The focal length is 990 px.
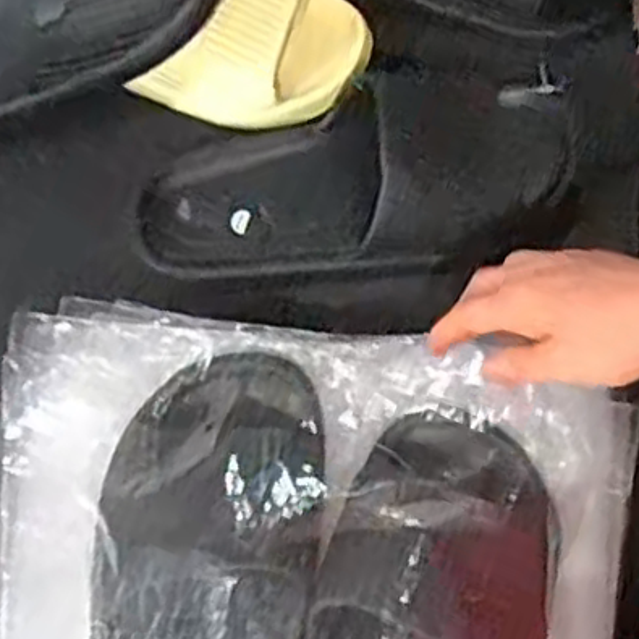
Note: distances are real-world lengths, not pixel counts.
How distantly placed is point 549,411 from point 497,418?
0.028 m

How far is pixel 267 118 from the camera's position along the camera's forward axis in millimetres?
640

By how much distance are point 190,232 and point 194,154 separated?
49mm

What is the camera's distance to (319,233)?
59.0cm

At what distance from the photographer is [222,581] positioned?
0.413 m

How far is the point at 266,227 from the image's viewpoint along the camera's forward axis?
59.7 centimetres

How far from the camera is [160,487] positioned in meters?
0.478

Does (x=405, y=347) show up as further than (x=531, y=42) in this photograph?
No

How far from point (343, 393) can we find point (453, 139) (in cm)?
17.4

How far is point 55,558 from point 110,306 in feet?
0.448

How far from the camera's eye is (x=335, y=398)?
0.532 m

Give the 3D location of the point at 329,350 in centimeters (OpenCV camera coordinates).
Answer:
(0.6, 1.7, 53.9)

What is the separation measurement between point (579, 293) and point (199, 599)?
0.212m

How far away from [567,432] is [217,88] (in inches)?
12.09

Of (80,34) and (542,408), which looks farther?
(80,34)

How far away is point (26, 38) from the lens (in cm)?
59.0

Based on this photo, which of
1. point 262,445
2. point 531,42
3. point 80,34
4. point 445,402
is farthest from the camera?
point 531,42

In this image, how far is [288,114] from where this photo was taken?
638mm

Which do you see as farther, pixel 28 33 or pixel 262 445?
pixel 28 33

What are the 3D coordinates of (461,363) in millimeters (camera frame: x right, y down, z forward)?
(77, 24, 524)

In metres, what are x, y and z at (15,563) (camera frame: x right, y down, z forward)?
(-0.153, 0.124, 0.511)

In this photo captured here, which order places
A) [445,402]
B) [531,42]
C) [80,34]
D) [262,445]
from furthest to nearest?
[531,42] > [80,34] > [445,402] > [262,445]

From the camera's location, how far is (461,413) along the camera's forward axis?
0.518 metres
